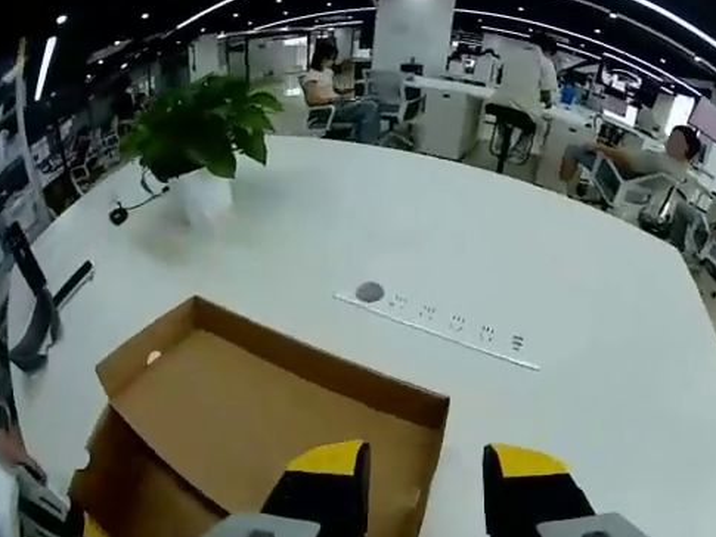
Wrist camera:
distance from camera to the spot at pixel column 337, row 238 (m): 0.54
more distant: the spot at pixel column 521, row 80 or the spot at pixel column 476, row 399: spot at pixel column 521, row 80
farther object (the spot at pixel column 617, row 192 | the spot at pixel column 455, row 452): spot at pixel column 617, row 192
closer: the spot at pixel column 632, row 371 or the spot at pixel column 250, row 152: spot at pixel column 632, row 371
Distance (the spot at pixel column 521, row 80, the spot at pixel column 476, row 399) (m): 2.36
